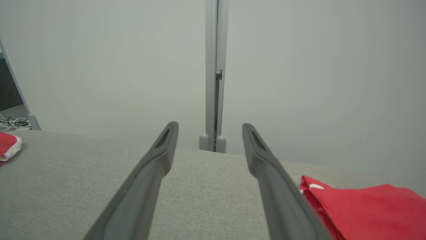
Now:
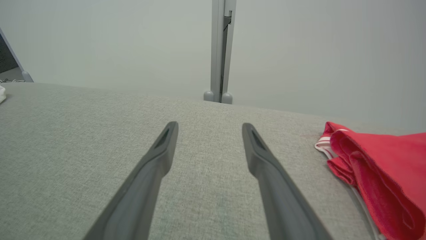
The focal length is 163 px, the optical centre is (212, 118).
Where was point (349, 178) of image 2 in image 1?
hidden
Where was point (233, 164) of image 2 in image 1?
[221, 220]
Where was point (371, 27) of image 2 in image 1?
[341, 81]
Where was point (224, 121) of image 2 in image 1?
[216, 175]
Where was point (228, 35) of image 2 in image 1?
[220, 88]
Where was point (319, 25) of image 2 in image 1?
[296, 80]
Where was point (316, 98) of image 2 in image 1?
[302, 140]
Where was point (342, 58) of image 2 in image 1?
[319, 106]
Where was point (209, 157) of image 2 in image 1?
[201, 214]
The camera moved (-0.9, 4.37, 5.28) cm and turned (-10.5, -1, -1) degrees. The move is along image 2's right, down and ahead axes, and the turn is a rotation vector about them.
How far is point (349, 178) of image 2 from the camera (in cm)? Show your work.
Same point in image 1: hidden, so can't triangulate
Depth by eye ≈ 15.9 cm
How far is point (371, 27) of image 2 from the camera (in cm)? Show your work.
Same point in image 1: (341, 81)
Lens distortion: too large to triangulate
Depth by eye ≈ 39.4 cm
